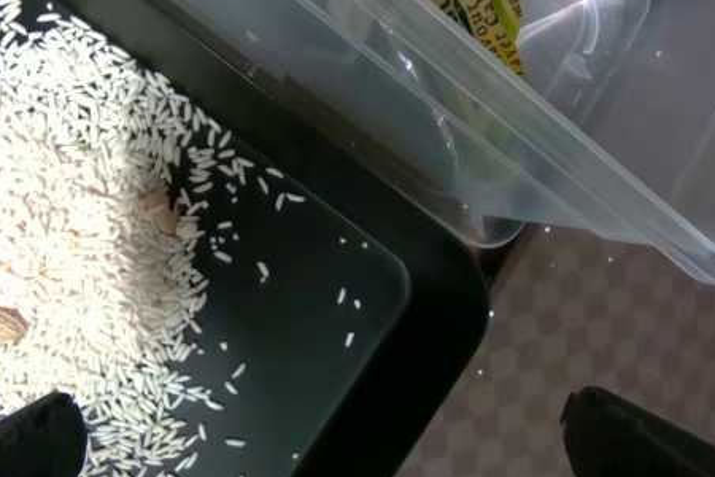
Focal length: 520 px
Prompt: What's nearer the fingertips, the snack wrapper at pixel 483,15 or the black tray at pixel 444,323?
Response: The black tray.

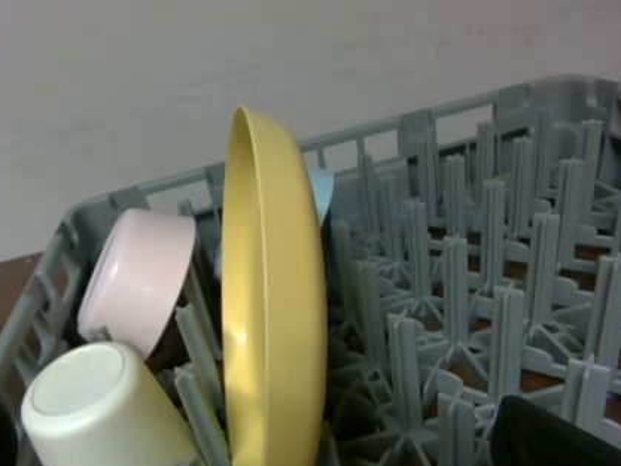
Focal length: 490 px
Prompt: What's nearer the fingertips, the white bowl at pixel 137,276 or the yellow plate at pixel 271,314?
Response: The yellow plate.

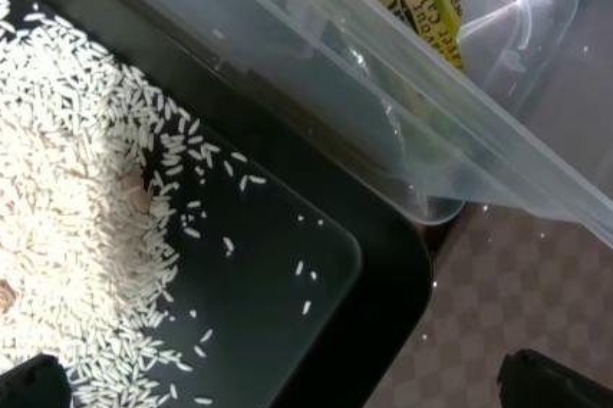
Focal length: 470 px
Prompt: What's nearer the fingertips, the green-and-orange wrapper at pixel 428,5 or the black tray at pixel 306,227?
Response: The black tray.

